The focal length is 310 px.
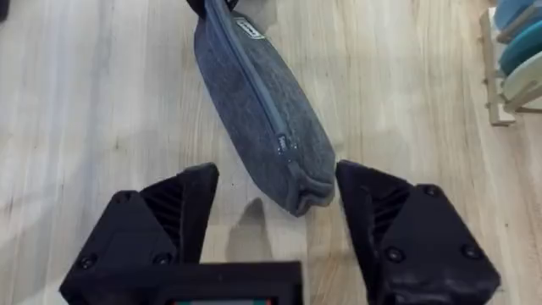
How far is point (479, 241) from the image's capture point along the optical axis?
0.975 feet

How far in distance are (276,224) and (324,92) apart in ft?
0.502

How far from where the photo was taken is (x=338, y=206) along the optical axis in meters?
0.318

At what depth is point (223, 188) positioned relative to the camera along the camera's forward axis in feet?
1.096

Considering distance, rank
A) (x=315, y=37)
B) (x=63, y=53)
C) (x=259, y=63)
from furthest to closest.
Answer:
1. (x=63, y=53)
2. (x=315, y=37)
3. (x=259, y=63)

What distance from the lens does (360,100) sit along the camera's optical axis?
1.110 feet

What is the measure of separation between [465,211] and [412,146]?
8.0 cm

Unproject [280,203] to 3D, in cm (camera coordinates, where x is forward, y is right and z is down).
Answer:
(29.5, 0.6, 5.3)

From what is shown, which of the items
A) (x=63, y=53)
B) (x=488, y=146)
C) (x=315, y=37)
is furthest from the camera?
(x=63, y=53)

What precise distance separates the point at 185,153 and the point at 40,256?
19.5cm

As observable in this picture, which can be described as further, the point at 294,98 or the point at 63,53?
the point at 63,53

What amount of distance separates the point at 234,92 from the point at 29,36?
31.7 cm

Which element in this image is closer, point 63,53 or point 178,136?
point 178,136

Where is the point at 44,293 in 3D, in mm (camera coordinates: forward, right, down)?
(331, -247, 156)

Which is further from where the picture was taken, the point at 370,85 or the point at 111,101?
the point at 111,101

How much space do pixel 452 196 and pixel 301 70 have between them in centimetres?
20.5

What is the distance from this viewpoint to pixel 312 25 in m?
0.363

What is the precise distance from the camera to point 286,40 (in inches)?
14.26

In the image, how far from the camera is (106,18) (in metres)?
0.394

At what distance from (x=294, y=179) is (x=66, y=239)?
0.272 metres

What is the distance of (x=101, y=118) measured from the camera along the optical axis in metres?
0.367

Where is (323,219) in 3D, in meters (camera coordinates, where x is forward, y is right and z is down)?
(0.317, 0.050, 0.073)

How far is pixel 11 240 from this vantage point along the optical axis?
0.347 m
